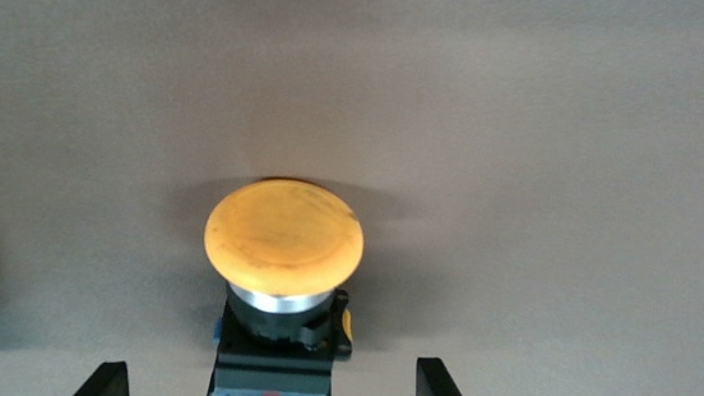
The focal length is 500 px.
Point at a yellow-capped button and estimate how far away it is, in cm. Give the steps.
Pixel: (281, 236)
Opposite edges: (204, 237), (362, 237)
Apparent span = 362 - 204 = 158 px
True span: about 3.8 cm
Depth = focal length * true span / apparent span = 500 * 3.8 / 158 = 12.0 cm
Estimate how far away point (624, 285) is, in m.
0.156
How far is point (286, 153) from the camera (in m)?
0.132
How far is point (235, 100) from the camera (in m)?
0.123
